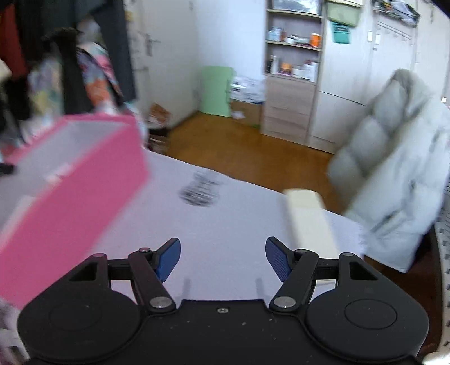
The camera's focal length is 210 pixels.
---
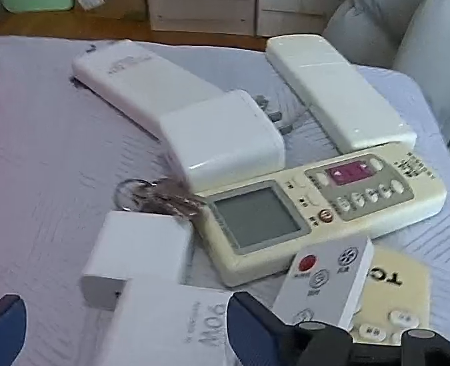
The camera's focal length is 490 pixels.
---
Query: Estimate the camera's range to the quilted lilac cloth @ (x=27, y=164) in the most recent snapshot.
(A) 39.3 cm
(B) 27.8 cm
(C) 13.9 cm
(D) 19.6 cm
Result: (B)
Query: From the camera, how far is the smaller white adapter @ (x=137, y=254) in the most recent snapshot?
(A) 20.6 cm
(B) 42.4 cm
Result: (A)
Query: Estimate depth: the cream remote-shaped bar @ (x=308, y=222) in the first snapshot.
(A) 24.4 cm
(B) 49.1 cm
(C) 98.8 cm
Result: (A)
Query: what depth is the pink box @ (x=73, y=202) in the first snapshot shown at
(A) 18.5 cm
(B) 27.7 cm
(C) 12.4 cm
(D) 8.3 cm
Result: (A)
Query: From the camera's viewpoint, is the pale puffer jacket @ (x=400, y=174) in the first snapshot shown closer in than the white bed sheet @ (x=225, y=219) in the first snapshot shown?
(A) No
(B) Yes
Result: (A)
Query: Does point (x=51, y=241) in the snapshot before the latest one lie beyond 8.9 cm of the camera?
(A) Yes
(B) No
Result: (A)
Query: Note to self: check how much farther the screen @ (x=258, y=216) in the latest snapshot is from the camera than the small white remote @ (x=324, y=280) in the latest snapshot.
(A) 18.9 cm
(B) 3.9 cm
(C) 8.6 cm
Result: (B)
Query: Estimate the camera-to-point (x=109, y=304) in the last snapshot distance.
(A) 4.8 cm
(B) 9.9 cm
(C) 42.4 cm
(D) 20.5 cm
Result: (D)
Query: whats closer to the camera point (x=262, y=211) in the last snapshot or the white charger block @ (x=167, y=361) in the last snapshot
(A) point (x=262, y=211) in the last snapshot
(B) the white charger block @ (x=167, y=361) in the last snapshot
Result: (B)
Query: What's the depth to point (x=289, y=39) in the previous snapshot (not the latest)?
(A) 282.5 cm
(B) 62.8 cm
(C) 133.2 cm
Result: (C)
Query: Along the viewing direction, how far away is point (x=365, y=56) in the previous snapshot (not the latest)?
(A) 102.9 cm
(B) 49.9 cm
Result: (A)
